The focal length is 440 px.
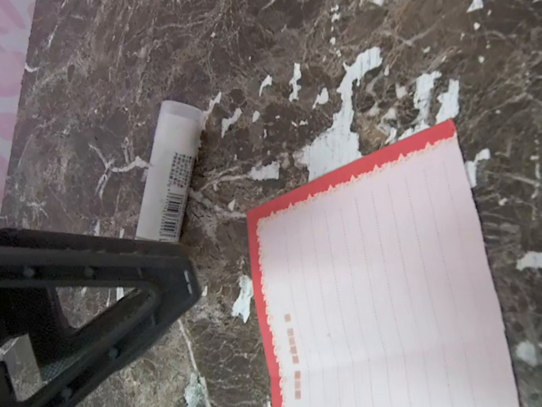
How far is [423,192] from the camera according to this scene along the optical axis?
0.585 feet

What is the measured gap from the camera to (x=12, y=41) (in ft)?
2.123

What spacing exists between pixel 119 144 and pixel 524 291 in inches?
12.81

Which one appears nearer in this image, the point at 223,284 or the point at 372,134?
the point at 372,134

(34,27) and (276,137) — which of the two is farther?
(34,27)

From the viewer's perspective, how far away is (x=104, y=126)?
0.407m

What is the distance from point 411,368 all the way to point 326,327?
4.7 cm

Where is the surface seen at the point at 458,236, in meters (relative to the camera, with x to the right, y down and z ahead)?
(0.075, 0.013, 0.164)

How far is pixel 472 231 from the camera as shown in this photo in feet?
0.525

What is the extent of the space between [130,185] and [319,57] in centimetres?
19.1

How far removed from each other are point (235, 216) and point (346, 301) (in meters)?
0.094

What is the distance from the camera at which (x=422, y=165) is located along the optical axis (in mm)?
181

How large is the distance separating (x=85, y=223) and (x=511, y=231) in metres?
0.351

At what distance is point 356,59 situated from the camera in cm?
21.6

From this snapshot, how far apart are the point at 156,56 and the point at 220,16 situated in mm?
77

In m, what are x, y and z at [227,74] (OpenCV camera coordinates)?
(-0.024, -0.077, 0.293)

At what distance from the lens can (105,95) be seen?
0.415 meters

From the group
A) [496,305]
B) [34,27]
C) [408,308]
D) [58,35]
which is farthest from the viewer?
[34,27]

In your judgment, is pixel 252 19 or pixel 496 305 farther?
pixel 252 19

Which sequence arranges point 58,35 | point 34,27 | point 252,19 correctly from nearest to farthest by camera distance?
point 252,19
point 58,35
point 34,27

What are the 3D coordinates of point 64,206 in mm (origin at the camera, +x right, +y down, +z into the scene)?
(-176, 3, 442)

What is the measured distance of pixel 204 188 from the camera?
0.295 metres

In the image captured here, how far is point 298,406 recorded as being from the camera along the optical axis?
21.3 centimetres
